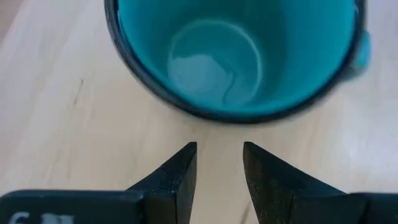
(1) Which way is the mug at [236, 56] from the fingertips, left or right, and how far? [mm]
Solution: right: 20 mm
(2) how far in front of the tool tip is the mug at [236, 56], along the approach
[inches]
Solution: about 3.2 in
